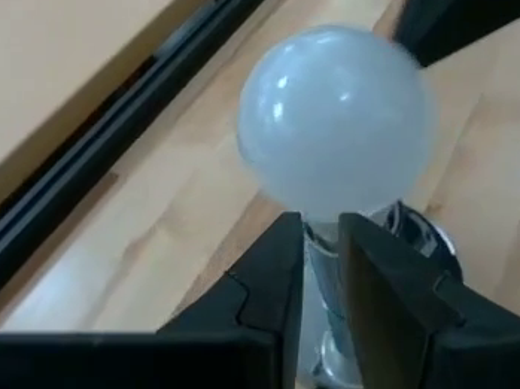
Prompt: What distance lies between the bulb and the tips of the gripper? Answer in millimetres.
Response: Around 32mm

